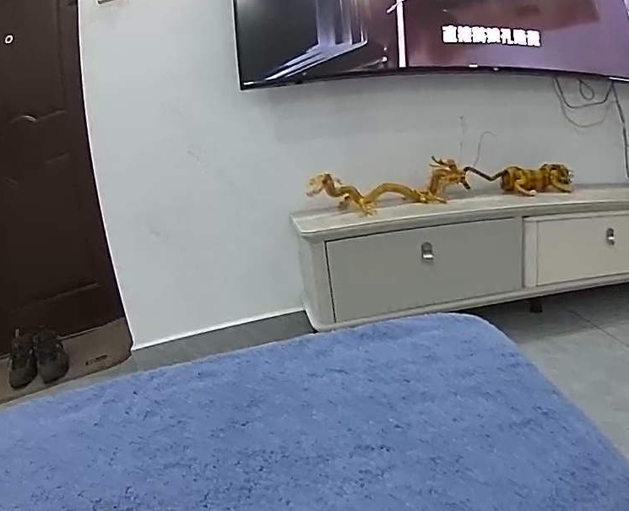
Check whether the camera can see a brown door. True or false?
True.
